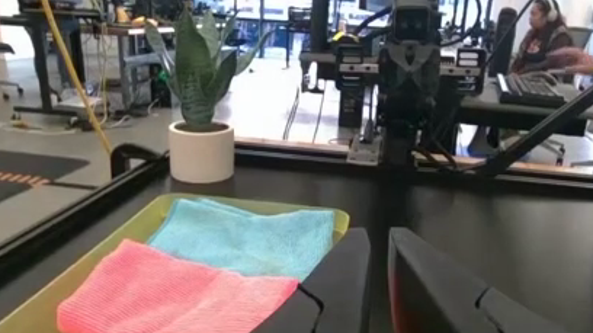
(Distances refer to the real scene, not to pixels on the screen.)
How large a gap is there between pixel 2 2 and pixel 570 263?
558.1 centimetres

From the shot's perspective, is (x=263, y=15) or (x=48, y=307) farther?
(x=263, y=15)

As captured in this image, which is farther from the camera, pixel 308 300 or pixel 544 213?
pixel 544 213

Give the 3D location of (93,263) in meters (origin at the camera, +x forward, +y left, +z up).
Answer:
(0.358, 0.148, -0.072)

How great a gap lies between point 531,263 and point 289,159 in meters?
0.42

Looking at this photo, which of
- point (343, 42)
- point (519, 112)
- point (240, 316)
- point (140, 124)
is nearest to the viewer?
point (240, 316)

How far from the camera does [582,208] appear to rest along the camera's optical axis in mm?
631

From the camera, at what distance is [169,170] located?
744 millimetres

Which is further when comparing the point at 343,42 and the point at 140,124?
the point at 140,124

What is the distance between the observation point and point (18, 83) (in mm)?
4727

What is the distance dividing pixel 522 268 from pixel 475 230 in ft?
0.30

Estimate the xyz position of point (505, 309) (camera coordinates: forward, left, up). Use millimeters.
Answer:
(65, -30, -20)

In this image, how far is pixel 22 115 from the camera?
4.56 m

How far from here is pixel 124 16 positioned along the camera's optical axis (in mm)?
4384

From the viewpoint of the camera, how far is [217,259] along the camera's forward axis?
1.281 ft

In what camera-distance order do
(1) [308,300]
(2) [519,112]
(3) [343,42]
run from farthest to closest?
1. (2) [519,112]
2. (3) [343,42]
3. (1) [308,300]

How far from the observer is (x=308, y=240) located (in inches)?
15.97

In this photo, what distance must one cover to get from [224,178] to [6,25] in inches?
193.00

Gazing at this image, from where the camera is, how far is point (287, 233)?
1.368 ft

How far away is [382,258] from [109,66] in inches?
188.21

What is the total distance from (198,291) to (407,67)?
13.70 inches

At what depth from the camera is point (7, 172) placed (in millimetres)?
3262

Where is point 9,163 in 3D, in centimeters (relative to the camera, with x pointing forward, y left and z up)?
(344.1, 199.2, 2.0)
